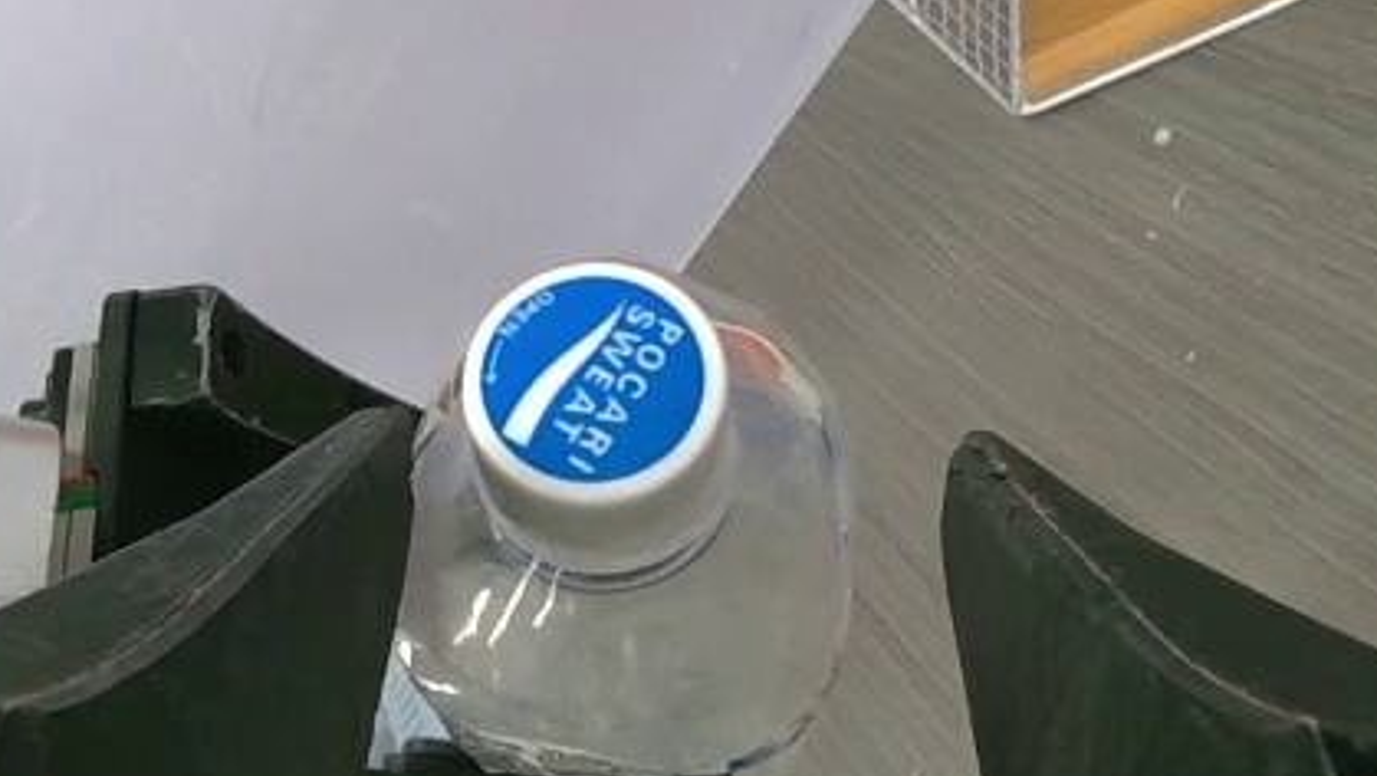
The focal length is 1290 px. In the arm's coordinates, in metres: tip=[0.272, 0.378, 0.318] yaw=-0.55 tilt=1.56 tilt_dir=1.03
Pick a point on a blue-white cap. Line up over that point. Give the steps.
Blue-white cap: at (599, 363)
Going straight down, the gripper lands at: (671, 453)
Error right in the picture ≈ 0.005 m, ignoring height (the point only appears left of the landing spot because of the viewpoint)
Error up in the picture ≈ 0.003 m
Picture right, in the arm's axes = (cos(yaw), sin(yaw)) = (cos(-0.55), sin(-0.55)) = (0.853, -0.523)
Picture up, in the arm's axes = (-sin(yaw), cos(yaw)) = (0.523, 0.853)
Move = error right * picture right + error up * picture up = 0.005 * (0.853, -0.523) + 0.003 * (0.523, 0.853) = (0.006, 0.000) m
Target = tip + move = (0.272, 0.378) + (0.006, 0.000) = (0.278, 0.378) m
Length of the move = sqrt(0.006^2 + 0.000^2) = 0.006 m
Already lined up (within 0.02 m)? 0.006 < 0.02, so yes
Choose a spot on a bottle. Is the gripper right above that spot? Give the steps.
Bottle: at (629, 577)
Going straight down, the gripper lands at: (671, 453)
Error right in the picture ≈ -0.016 m
Error up in the picture ≈ -0.007 m
Picture right, in the arm's axes = (cos(yaw), sin(yaw)) = (cos(-0.55), sin(-0.55)) = (0.853, -0.523)
Picture up, in the arm's axes = (-sin(yaw), cos(yaw)) = (0.523, 0.853)
Move = error right * picture right + error up * picture up = -0.016 * (0.853, -0.523) + (-0.007) * (0.523, 0.853) = (-0.017, 0.002) m
Target = tip + move = (0.272, 0.378) + (-0.017, 0.002) = (0.255, 0.380) m
Length of the move = sqrt((-0.017)^2 + 0.002^2) = 0.017 m
Lined up (within 0.02 m)? 0.017 < 0.02, so yes
